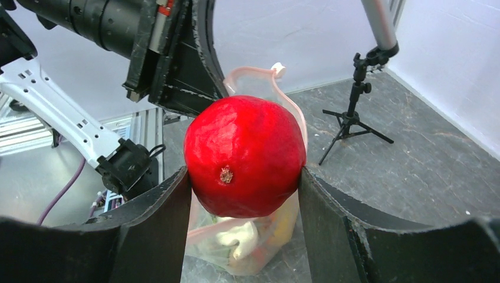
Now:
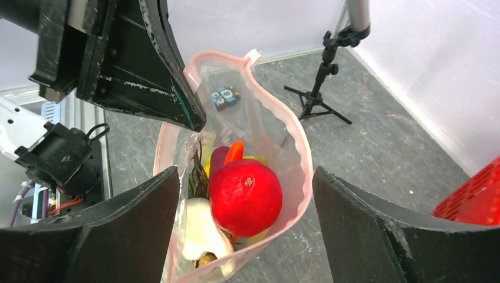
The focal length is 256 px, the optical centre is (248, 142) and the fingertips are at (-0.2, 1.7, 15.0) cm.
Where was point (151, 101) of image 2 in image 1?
[198, 105]
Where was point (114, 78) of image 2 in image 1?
[174, 86]
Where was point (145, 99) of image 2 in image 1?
[194, 104]
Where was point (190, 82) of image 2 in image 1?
[228, 90]
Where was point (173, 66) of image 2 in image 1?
[215, 77]
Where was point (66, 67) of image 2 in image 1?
[144, 78]
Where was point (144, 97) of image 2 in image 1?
[193, 102]
